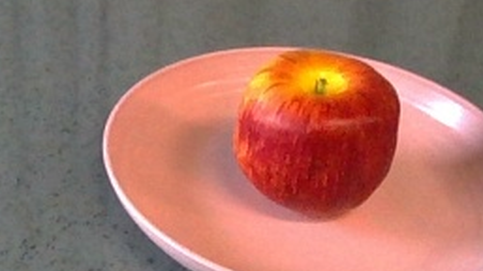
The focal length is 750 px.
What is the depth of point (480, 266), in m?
0.290
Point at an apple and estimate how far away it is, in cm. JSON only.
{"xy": [318, 111], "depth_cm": 30.5}
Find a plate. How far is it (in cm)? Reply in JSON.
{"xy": [453, 215], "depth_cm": 33.4}
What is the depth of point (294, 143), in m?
0.306
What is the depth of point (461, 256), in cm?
30.8
